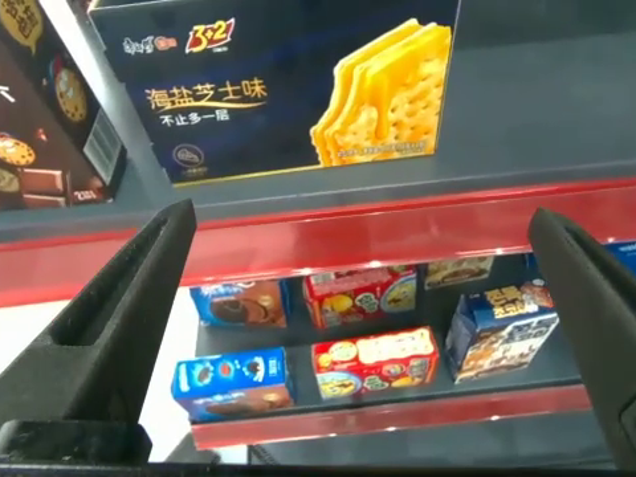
> Compute the real length of the cracker box seen at (382, 362). Report lengths in cm.
It's 13.7 cm long.
> What's the z-distance of the cracker box seen at (382, 362) from the camera, in cm?
Around 48.4 cm.
> How far is the brown cookie box seen at (13, 143) from me, looking through this camera, in cm?
The brown cookie box seen at (13, 143) sits about 20.4 cm away.
> Could you estimate how far the red shelf lip seen at (464, 410) is from the camera, in cm?
Roughly 53.5 cm.
> Tell me the distance between the brown cookie box seen at (13, 143) and the cracker box seen at (382, 362). Report lengths in cm.
~39.4 cm
